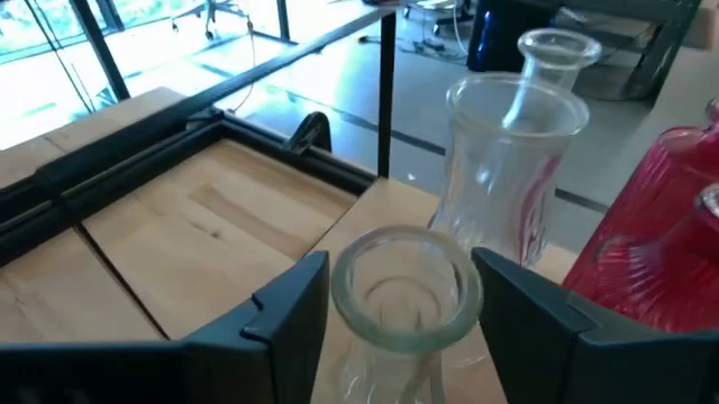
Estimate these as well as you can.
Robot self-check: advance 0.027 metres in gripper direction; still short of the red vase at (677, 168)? yes
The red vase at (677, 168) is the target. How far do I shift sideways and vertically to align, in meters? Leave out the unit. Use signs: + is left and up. -0.12, 0.02
